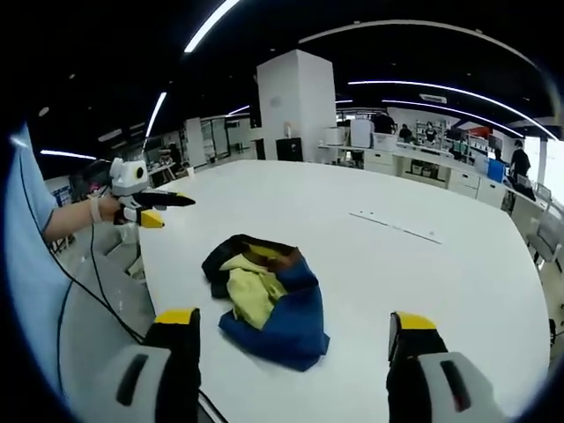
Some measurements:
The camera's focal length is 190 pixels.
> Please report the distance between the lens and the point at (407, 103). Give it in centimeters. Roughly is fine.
432
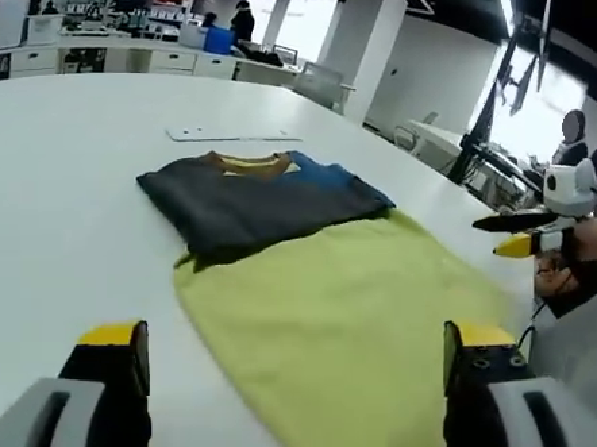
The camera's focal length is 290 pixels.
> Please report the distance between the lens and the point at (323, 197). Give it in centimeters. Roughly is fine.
38
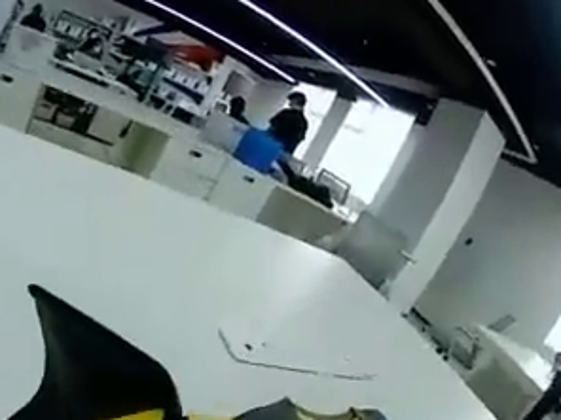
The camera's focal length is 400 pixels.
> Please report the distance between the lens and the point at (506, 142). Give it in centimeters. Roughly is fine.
469
